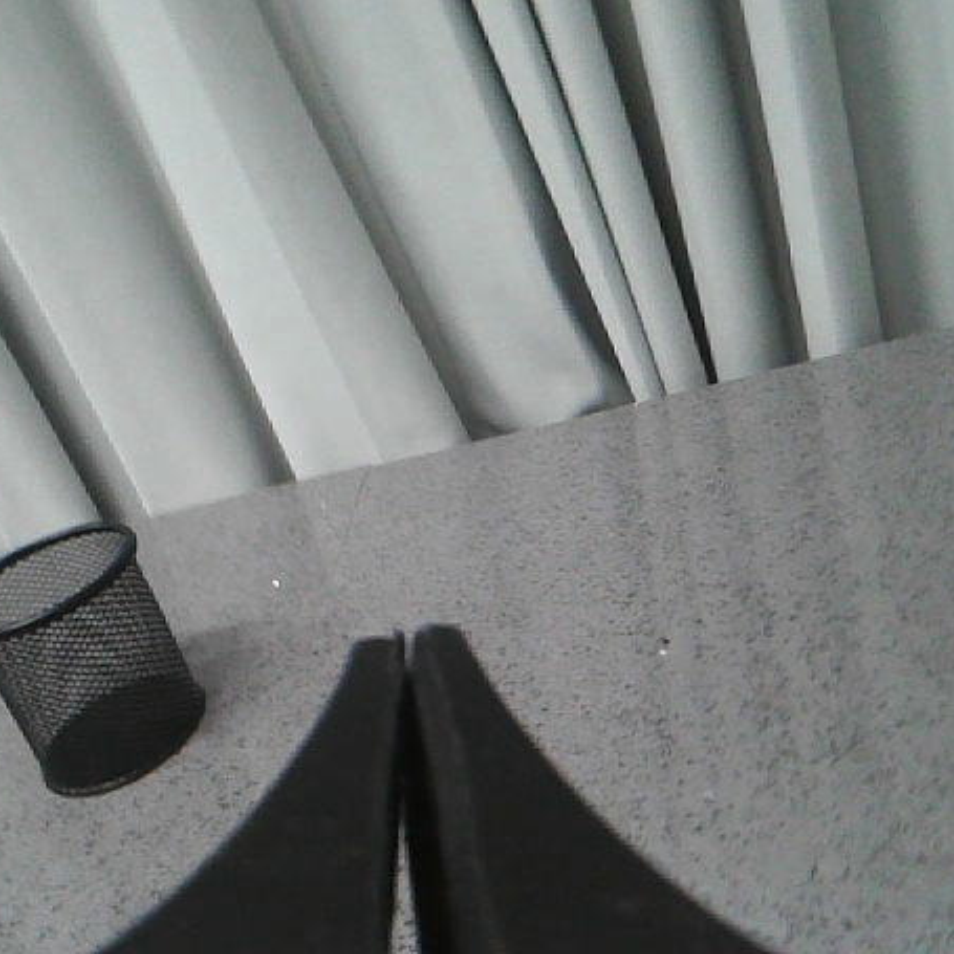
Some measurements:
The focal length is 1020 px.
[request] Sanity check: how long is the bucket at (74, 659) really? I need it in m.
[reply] approx. 0.124 m
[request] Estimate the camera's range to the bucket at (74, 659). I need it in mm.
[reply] approx. 447 mm
